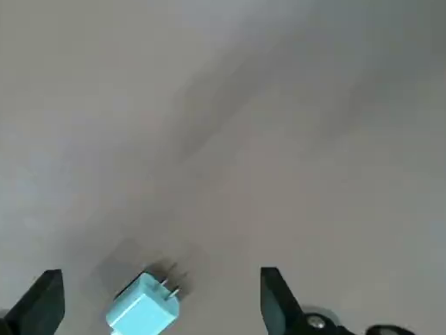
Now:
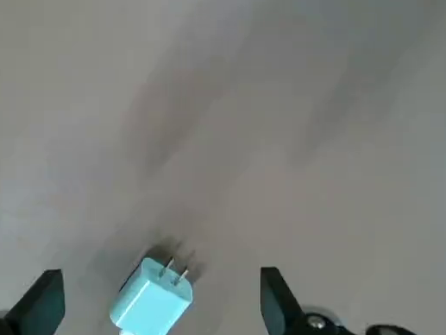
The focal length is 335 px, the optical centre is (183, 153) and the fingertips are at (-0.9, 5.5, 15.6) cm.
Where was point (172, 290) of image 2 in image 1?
[163, 304]
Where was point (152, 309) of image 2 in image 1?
[143, 318]
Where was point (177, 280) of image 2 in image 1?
[168, 296]
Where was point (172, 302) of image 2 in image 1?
[161, 315]
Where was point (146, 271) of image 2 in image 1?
[142, 285]
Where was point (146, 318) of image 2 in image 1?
[137, 324]
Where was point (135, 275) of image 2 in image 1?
[132, 287]
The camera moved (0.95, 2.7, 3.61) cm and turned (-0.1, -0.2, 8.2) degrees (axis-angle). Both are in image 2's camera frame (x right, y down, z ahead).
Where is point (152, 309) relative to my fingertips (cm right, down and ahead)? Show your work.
In image 1: (143, 318)
Lens distortion: small
Without the rotation = (143, 318) rotated by (0.1, 0.2, -8.2) degrees = (168, 321)
Shift in x = 168 − 152 = 16 px
Pixels from centre = 168 − 183 = -15 px
Depth = (focal length × move right − pixels from centre × move ahead) / shift = (335 × 0.95 − (-15) × 3.61) / 16 = (318.25 − (-54.15)) / 16 = 372.4 / 16 = 23.3 cm
Right of the camera = (x − centre x) × depth / focal length = (152 − 183) × 23.3 / 335 = -2.2 cm
Down from the camera = (y − centre y) × depth / focal length = (309 − 153) × 23.3 / 335 = 10.9 cm
From the fingertips = (right, down, depth) − fingertips = (-2.2, 10.9, 23.3) − (-0.9, 5.5, 15.6) = (-1.3, 5.4, 7.7) cm
Would closing now pinch that exact spot? no
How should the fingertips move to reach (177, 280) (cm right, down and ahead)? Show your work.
In image 1: (168, 296)
Lens distortion: small
Without the rotation = (168, 296) rotated by (0.1, 0.2, -8.2) degrees = (190, 296)
Shift in y = 296 − 280 = 16 px
Pixels from centre = 296 − 153 = 143 px
Depth = (focal length × move down − pixels from centre × move ahead) / shift = (335 × 2.7 − 143 × 3.61) / 16 = (904.5 − 516.23) / 16 = 388.27 / 16 = 24.3 cm
Right of the camera = (x − centre x) × depth / focal length = (177 − 183) × 24.3 / 335 = -0.4 cm
Down from the camera = (y − centre y) × depth / focal length = (280 − 153) × 24.3 / 335 = 9.2 cm
From the fingertips = (right, down, depth) − fingertips = (-0.4, 9.2, 24.3) − (-0.9, 5.5, 15.6) = (0.5, 3.7, 8.7) cm
Would closing now pinch that exact spot? no
